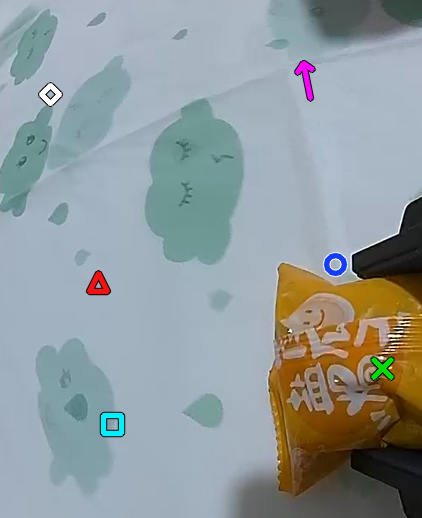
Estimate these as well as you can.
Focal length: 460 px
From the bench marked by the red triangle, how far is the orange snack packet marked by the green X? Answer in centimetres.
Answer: Around 13.2 cm, point to point.
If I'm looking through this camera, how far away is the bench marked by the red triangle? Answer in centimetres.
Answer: Estimated at 19.0 cm.
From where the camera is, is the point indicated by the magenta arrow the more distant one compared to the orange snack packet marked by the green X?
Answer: Yep
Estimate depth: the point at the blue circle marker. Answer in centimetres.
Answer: Maybe 14.4 cm.
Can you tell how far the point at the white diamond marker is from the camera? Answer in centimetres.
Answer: Depth: 25.2 cm.
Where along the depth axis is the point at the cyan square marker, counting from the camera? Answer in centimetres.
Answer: I'd estimate 16.9 cm.
